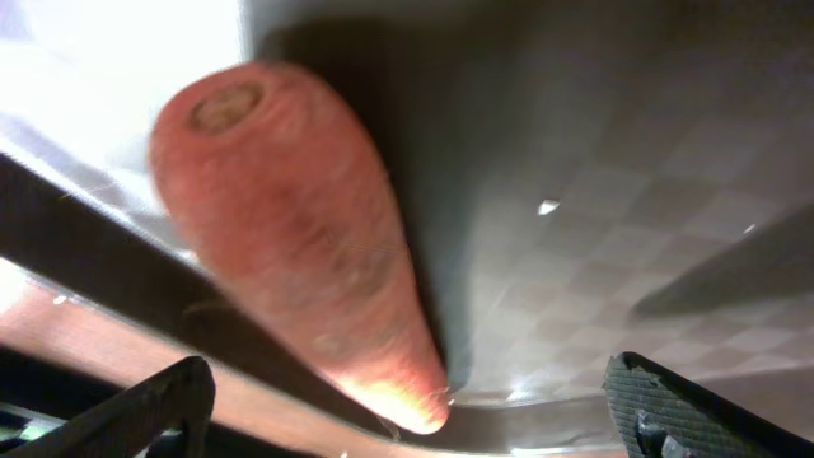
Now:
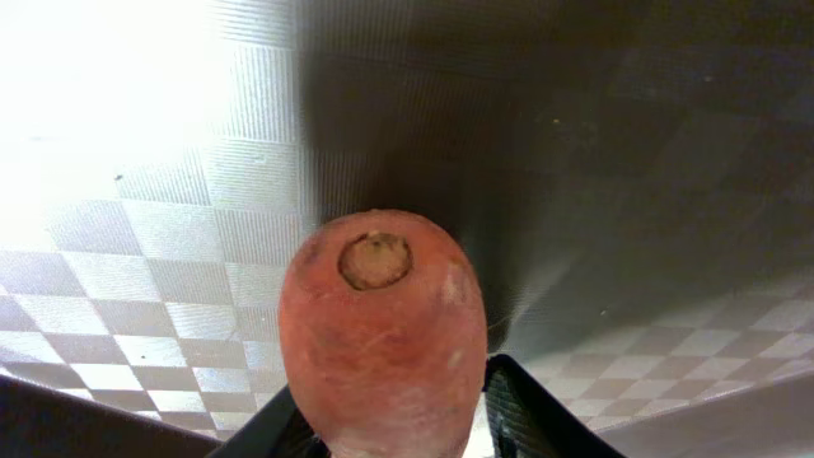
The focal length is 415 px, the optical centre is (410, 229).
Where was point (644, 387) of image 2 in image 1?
[755, 336]
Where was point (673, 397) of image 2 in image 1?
[783, 355]
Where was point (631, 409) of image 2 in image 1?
[729, 361]
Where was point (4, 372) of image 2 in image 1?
[128, 224]
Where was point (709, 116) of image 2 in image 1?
out of view
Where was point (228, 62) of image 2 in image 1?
out of view
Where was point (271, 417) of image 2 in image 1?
on the gripper
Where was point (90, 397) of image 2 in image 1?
[195, 265]
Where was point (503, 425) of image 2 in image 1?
on the gripper
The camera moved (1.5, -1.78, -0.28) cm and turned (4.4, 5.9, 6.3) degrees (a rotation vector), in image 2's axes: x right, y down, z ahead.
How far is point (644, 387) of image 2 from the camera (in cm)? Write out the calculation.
Match in image 1: (755, 336)
Lens distortion: small
Without the rotation = (755, 336) rotated by (-4.4, -5.9, -6.3) degrees = (704, 327)
Shift in x = 704 - 644 = 60 px
Pixels from centre = 704 - 410 = 294 px
Depth = (focal length · move right - pixels from centre · move ahead) / shift = (415 · 1.5 - 294 · (-0.28)) / 60 = (622.5 - (-82.32)) / 60 = 704.82 / 60 = 11.7 cm
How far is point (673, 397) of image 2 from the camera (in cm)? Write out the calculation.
Match in image 1: (783, 355)
Lens distortion: small
Without the rotation = (783, 355) rotated by (-4.4, -5.9, -6.3) degrees = (731, 341)
Shift in x = 731 - 673 = 58 px
Pixels from centre = 731 - 410 = 321 px
Depth = (focal length · move right - pixels from centre · move ahead) / shift = (415 · 1.5 - 321 · (-0.28)) / 58 = (622.5 - (-89.88)) / 58 = 712.38 / 58 = 12.3 cm
